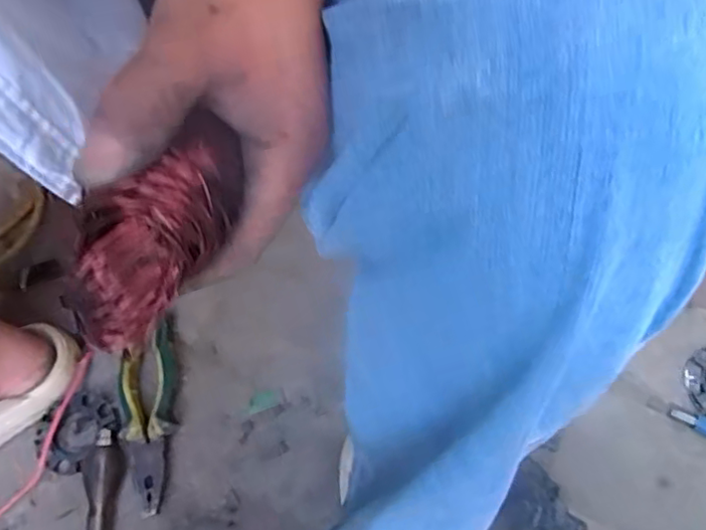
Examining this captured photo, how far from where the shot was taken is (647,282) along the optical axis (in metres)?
0.17

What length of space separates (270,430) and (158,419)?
0.340ft

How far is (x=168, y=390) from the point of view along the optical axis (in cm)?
60.4

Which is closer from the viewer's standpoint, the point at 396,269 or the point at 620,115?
the point at 620,115

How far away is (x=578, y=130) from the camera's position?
0.14 m

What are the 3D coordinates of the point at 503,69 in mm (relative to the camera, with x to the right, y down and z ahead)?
(38, -48, 148)

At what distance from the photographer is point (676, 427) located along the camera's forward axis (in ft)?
1.81

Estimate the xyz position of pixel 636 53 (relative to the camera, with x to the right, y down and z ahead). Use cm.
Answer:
(7.0, -5.2, 14.4)

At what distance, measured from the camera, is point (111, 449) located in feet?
1.94

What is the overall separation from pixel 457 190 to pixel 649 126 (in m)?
0.05

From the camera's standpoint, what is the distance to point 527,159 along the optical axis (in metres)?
0.15

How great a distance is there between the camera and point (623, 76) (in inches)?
5.65

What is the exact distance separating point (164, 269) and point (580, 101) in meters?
0.13

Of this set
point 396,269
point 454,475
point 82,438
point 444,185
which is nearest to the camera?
point 444,185

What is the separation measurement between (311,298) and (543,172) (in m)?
0.49

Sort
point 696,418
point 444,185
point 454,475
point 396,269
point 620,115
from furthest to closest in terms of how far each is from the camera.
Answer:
point 696,418, point 454,475, point 396,269, point 444,185, point 620,115

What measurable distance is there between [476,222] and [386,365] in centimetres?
11.8

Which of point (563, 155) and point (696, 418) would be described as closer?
point (563, 155)

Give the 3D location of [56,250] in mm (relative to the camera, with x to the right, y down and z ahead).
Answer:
(-324, -16, 699)

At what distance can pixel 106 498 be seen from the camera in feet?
1.88

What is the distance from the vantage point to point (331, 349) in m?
0.62

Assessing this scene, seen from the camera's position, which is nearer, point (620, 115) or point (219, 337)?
point (620, 115)

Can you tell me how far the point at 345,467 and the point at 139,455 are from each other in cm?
19.5
